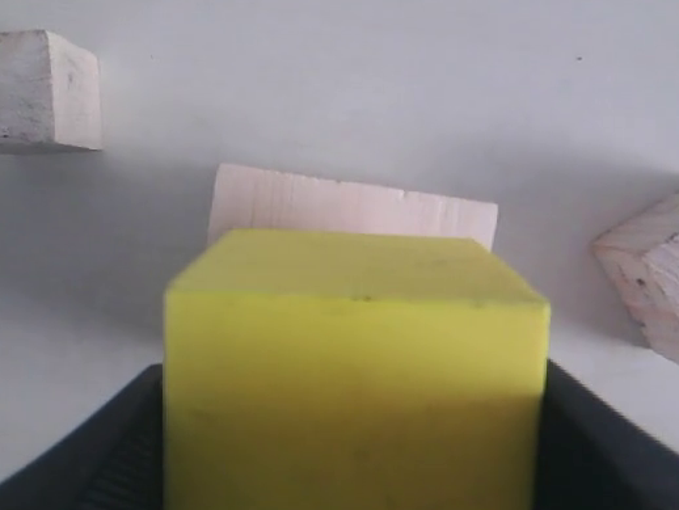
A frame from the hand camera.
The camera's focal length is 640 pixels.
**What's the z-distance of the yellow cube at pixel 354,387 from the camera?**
About 95 millimeters from the camera.

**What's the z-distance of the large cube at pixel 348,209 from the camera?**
About 179 millimeters from the camera.

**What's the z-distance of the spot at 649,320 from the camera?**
About 237 millimeters from the camera.

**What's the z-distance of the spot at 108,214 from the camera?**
About 266 millimeters from the camera.

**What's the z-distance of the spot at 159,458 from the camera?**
About 98 millimeters from the camera.

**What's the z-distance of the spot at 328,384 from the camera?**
About 94 millimeters from the camera.

